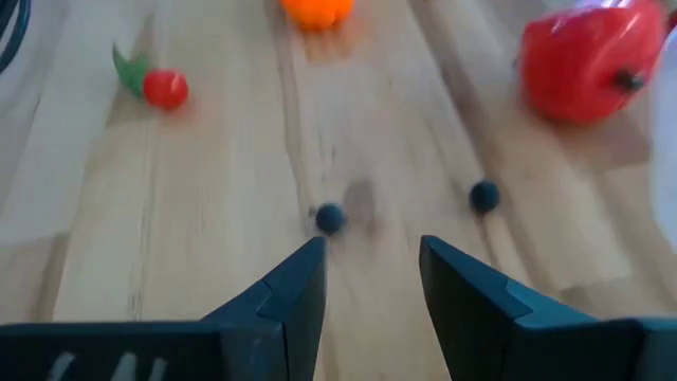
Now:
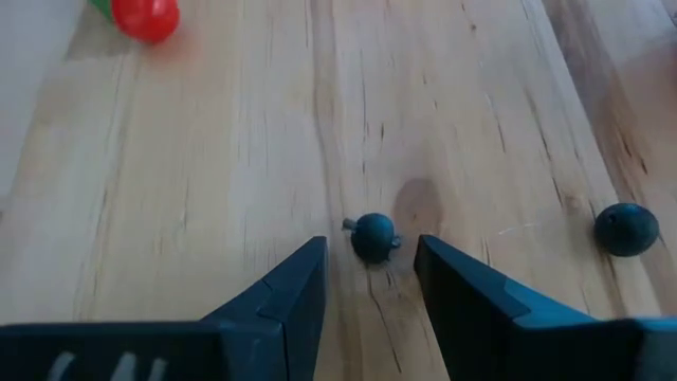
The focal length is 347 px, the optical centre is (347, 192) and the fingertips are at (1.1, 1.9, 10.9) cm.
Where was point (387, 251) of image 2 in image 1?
[340, 227]
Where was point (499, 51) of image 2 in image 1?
[407, 95]
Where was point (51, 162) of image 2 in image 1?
[102, 198]
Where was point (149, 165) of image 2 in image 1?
[174, 193]
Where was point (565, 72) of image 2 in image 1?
[451, 106]
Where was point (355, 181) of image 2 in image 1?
[317, 187]
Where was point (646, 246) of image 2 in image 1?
[498, 203]
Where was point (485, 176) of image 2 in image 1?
[401, 174]
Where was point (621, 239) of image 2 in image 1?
[482, 201]
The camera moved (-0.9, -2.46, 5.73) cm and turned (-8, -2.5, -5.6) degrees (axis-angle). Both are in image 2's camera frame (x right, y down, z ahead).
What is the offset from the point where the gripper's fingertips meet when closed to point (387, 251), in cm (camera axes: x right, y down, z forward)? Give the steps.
In image 1: (340, 227)
Lens distortion: small
With the camera's turn undone = (340, 227) rotated by (8, 2.5, 5.6) degrees = (354, 178)
Shift in y = 178 − 251 = -73 px
Pixels from centre = 178 − 192 = -14 px
Depth = (focal length × move down − pixels from centre × move ahead) / shift = (347 × (-2.46) − (-14) × 5.73) / (-73) = (-853.62 − (-80.22)) / (-73) = -773.4 / (-73) = 10.6 cm
Right of the camera = (x − centre x) × depth / focal length = (387 − 347) × 10.6 / 347 = 1.2 cm
Down from the camera = (y − centre y) × depth / focal length = (251 − 192) × 10.6 / 347 = 1.8 cm
Offset = (right, down, depth) − fingertips = (1.2, 1.8, 10.6) − (1.1, 1.9, 10.9) = (0.1, -0.1, -0.3) cm
Would the fingertips close on that exact spot? yes
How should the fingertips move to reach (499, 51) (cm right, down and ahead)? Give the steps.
In image 1: (407, 95)
Lens distortion: small
With the camera's turn undone = (407, 95) rotated by (8, 2.5, 5.6) degrees = (438, 47)
Shift in x = 438 − 499 = -61 px
Pixels from centre = 438 − 347 = 91 px
Depth = (focal length × move right − pixels from centre × move ahead) / shift = (347 × (-0.9) − 91 × 5.73) / (-61) = (-312.3 − 521.43) / (-61) = -833.73 / (-61) = 13.7 cm
Right of the camera = (x − centre x) × depth / focal length = (499 − 347) × 13.7 / 347 = 6.0 cm
Down from the camera = (y − centre y) × depth / focal length = (51 − 192) × 13.7 / 347 = -5.6 cm
Offset = (right, down, depth) − fingertips = (6.0, -5.6, 13.7) − (1.1, 1.9, 10.9) = (4.9, -7.5, 2.8) cm
Would the fingertips close on that exact spot? no
